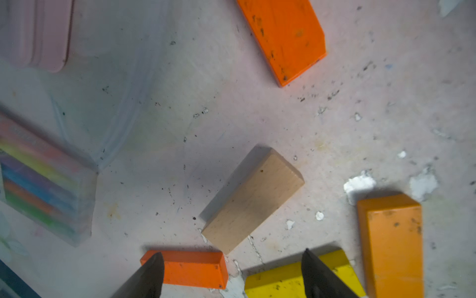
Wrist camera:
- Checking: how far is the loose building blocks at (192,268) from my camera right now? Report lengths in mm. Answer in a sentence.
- Its depth is about 158 millimetres.
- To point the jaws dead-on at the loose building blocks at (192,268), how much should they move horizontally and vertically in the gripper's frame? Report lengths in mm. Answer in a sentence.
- The gripper should go 38 millimetres left and 70 millimetres down.
